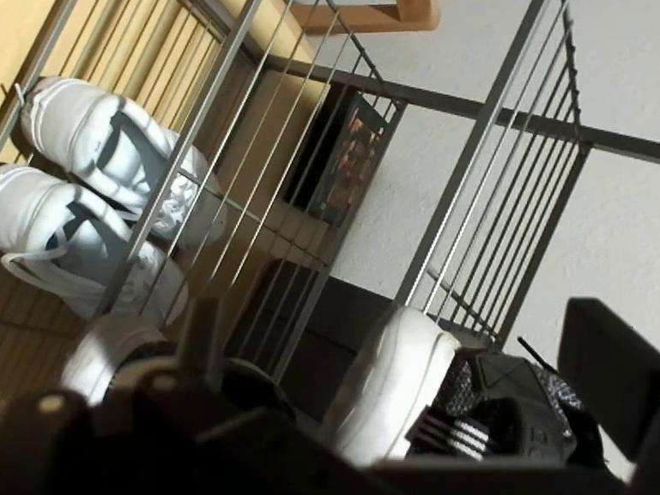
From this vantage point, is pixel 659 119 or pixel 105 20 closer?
pixel 105 20

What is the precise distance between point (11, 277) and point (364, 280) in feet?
2.208

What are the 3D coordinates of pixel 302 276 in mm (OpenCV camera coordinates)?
(-47, 49, 1046)

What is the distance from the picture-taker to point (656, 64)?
3.511 ft

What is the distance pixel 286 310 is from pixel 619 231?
525 millimetres

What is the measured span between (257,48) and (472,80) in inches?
20.65

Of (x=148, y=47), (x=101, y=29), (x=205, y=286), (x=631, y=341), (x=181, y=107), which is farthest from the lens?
(x=205, y=286)

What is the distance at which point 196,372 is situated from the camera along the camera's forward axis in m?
0.121

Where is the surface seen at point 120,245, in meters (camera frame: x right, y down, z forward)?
(-0.196, -0.002, 0.574)

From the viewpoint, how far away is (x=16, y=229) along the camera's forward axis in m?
0.504

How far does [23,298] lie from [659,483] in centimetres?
66.4

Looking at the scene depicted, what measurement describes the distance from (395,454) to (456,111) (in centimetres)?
52.2

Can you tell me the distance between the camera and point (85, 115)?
512 mm

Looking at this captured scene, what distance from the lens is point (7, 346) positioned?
0.642 meters

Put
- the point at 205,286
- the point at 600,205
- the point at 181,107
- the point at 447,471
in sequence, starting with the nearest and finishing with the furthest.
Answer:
the point at 447,471 → the point at 181,107 → the point at 205,286 → the point at 600,205

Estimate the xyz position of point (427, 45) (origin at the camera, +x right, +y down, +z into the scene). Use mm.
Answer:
(187, -392, 1248)

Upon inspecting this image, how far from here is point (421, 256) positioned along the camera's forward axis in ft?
1.153

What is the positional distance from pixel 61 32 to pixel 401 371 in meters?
0.486

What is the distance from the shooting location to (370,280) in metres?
1.163

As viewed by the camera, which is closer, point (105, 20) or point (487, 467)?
point (487, 467)

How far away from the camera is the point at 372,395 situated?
0.853 ft

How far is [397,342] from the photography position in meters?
0.273
